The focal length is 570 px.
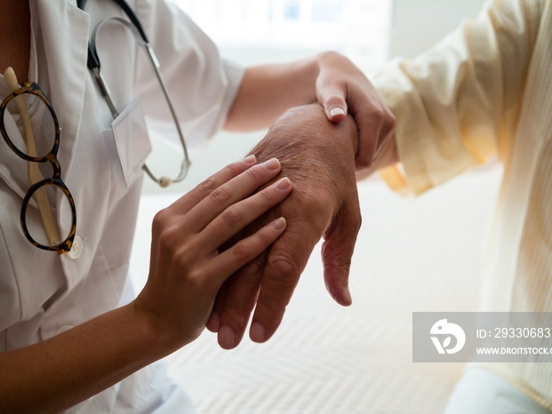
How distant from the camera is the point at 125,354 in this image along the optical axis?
65 centimetres

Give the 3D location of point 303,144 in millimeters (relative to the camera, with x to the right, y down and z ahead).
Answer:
(40, -91, 826)

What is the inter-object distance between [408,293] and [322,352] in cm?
29

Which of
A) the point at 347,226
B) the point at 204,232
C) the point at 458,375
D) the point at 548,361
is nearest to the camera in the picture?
the point at 204,232

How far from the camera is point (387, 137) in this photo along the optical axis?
986 millimetres

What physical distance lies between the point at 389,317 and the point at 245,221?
700 millimetres

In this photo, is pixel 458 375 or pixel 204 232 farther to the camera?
pixel 458 375

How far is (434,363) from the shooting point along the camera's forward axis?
1154mm

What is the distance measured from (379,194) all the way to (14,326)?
1259 millimetres

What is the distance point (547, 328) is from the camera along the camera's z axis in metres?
0.95

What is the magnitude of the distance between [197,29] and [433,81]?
46cm

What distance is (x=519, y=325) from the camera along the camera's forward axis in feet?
3.28

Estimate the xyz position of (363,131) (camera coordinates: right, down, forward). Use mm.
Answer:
(142, -123, 920)

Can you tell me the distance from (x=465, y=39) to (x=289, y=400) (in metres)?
0.75

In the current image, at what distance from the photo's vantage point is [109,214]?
0.88 meters

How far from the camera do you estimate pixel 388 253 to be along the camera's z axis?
1.47 meters

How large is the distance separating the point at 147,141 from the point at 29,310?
1.12ft

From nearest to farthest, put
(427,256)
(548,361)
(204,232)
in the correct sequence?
(204,232) → (548,361) → (427,256)

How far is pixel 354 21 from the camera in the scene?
280cm

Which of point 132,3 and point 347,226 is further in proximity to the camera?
point 132,3

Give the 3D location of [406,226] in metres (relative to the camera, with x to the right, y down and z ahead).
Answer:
(0.37, 0.05, 1.61)

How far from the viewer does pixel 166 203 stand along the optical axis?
65.2 inches
